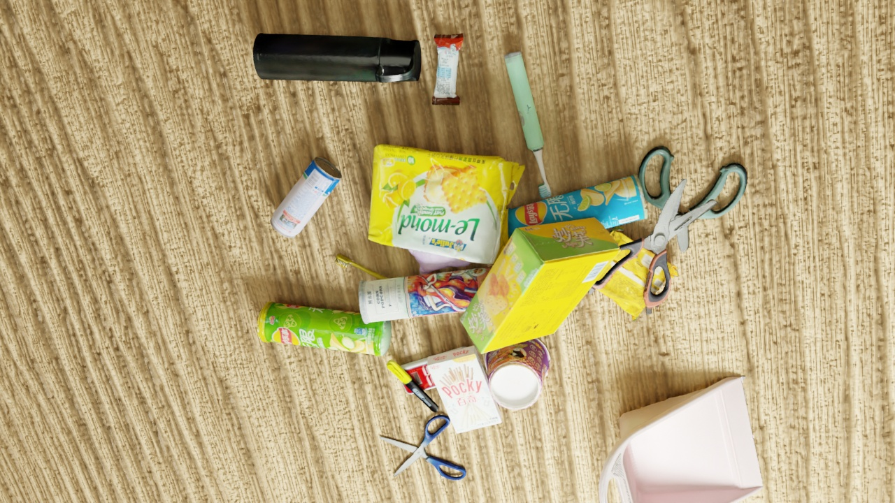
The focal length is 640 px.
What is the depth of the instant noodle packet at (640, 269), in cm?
100.2
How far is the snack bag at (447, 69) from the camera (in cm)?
96.1
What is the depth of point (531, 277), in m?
0.900
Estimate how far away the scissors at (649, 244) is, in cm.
94.6
